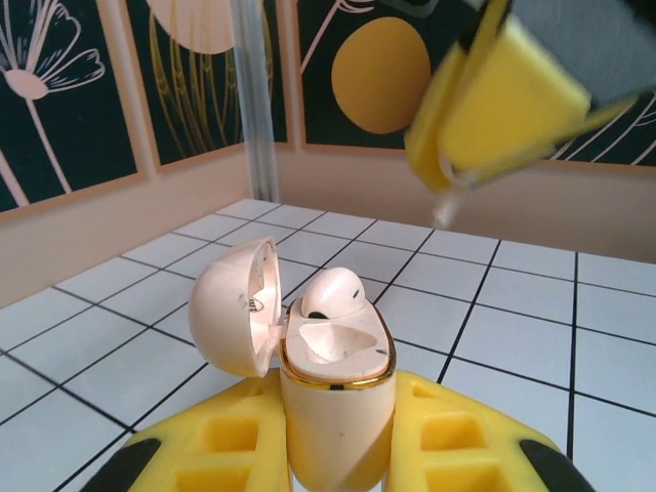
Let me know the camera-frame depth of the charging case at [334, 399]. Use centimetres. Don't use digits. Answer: seven centimetres
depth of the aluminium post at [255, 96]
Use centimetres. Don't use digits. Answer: seventy-nine centimetres
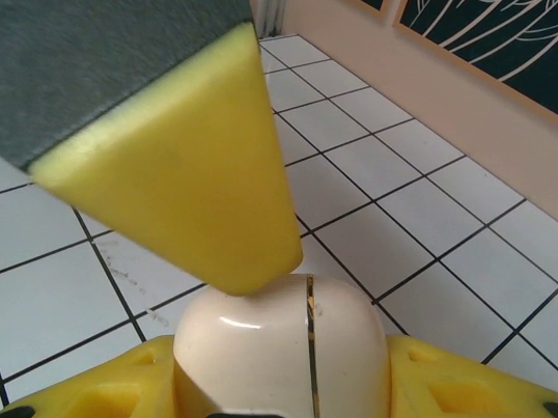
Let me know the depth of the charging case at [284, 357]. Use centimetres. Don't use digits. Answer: seven centimetres
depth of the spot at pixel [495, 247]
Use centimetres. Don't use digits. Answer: forty-seven centimetres
